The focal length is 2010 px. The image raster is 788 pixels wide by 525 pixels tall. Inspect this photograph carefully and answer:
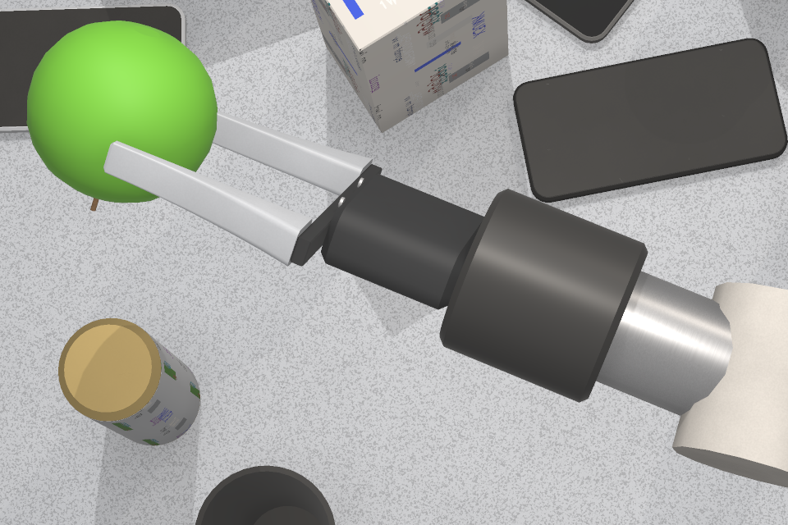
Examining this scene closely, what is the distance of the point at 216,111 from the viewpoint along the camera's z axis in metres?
0.888

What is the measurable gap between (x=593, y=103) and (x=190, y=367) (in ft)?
0.909

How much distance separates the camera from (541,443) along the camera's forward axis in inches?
44.54

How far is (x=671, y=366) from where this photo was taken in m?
0.840

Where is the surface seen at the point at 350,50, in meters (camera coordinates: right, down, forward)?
(-0.023, -0.111, 1.052)

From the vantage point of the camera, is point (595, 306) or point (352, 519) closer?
point (595, 306)

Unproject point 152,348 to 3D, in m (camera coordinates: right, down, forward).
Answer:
(-0.123, 0.044, 1.021)

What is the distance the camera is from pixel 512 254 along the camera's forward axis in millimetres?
837

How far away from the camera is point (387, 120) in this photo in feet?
3.781

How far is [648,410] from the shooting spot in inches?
44.52

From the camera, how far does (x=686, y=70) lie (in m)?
1.158

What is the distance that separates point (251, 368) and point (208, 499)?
0.131 metres

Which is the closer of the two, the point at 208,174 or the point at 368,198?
the point at 368,198

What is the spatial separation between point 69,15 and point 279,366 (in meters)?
0.244

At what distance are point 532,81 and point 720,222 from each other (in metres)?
0.135

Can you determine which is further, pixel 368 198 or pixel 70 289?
pixel 70 289

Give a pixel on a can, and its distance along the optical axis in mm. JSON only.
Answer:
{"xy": [128, 382], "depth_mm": 1017}

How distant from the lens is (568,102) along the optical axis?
3.802 ft
